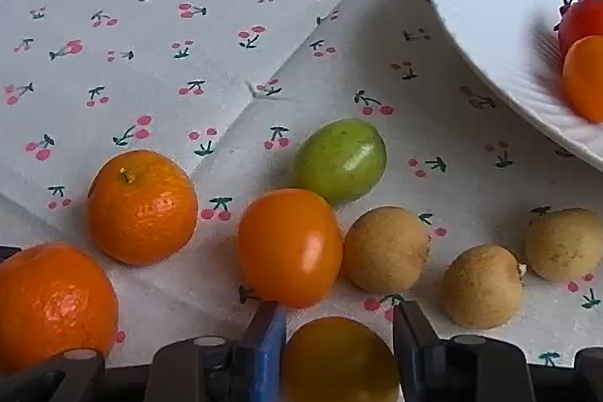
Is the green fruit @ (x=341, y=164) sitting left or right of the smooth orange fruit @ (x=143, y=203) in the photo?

right

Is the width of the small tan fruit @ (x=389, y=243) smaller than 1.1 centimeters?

no

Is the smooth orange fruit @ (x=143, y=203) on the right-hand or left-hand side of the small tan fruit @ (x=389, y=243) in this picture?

left

